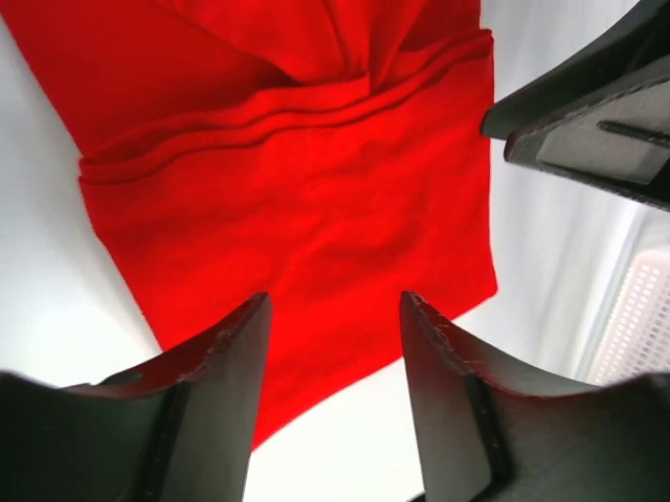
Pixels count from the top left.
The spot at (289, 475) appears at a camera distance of 27.9 cm.
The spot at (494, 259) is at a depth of 34.3 cm.
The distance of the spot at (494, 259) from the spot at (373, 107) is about 20.4 cm.
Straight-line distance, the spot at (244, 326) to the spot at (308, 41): 12.2 cm.
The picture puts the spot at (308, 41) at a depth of 16.4 cm.
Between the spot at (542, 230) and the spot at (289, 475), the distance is 30.5 cm.
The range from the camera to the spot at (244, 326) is 10.8 cm.
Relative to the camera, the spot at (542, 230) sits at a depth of 37.7 cm.
